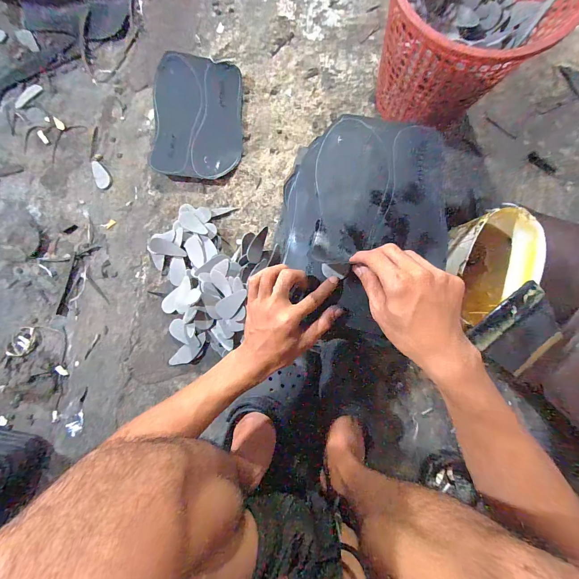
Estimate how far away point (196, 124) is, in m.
0.60
